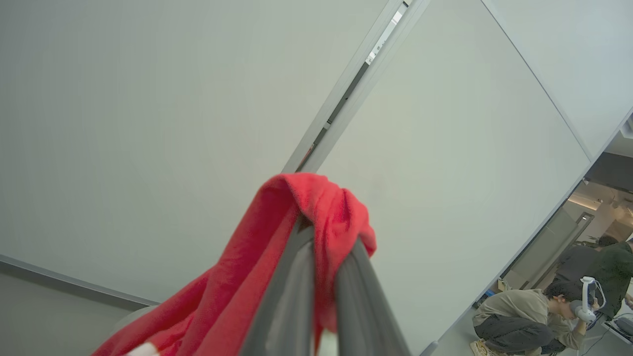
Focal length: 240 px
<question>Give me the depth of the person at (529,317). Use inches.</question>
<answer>Maybe 59.5 inches.</answer>
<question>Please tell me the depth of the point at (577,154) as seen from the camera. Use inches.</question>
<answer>Roughly 33.7 inches from the viewpoint.</answer>
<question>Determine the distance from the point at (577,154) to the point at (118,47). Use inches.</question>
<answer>I get 56.0 inches.</answer>
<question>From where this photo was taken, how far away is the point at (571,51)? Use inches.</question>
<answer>Depth: 27.0 inches.</answer>
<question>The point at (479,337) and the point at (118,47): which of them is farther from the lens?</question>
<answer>The point at (479,337), it's more distant.</answer>
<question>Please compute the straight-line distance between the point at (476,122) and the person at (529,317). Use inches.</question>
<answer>roughly 63.9 inches</answer>
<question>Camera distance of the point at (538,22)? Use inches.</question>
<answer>It's roughly 24.9 inches from the lens.</answer>
